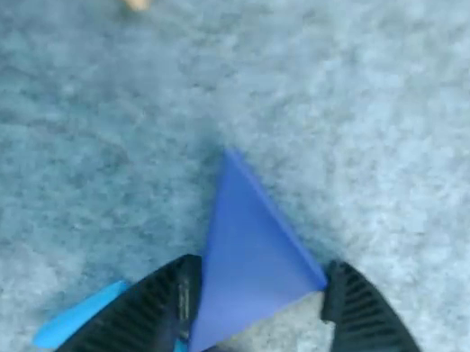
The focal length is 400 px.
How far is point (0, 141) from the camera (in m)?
0.104
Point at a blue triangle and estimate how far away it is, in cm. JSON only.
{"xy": [248, 252], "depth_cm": 10.7}
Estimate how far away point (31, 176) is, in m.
0.108
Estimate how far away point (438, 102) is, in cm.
9.8
